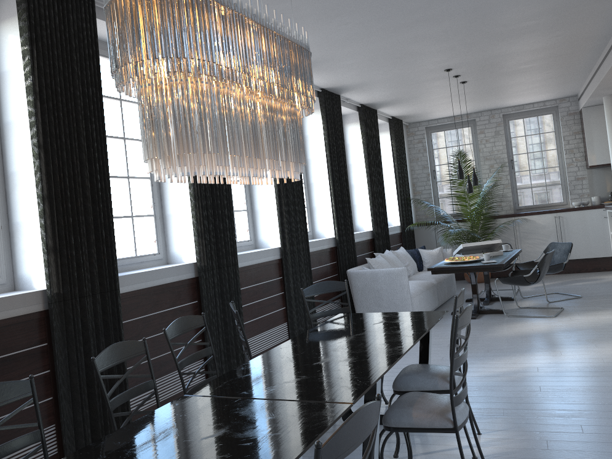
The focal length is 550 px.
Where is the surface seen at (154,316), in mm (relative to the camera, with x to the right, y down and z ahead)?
(-1222, 701, 4438)

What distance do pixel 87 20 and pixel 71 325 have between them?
7.17 ft

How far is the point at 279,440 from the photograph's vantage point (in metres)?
1.99

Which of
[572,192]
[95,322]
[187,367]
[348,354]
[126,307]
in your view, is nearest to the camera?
[348,354]

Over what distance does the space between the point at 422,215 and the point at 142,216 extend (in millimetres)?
7653

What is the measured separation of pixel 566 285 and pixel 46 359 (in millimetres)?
7908

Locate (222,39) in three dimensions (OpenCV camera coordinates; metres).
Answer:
(-0.32, -0.73, 2.06)

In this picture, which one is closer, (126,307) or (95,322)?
(95,322)

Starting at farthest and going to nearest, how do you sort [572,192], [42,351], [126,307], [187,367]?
[572,192]
[187,367]
[126,307]
[42,351]

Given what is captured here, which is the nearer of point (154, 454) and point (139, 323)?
point (154, 454)

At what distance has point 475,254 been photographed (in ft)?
25.4

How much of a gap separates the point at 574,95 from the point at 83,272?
9638 millimetres

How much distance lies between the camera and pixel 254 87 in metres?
2.39

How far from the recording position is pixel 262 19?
236 cm

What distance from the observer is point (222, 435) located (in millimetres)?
2097

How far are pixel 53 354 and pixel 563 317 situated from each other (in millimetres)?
5606

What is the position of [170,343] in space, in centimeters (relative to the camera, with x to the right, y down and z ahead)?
(-81, 68, 329)

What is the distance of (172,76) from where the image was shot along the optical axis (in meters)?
1.98

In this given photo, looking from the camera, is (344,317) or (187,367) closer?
(344,317)

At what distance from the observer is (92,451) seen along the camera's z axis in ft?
6.81

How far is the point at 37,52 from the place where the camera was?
11.7 ft

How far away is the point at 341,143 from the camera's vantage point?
804 centimetres

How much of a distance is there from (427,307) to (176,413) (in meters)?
5.52
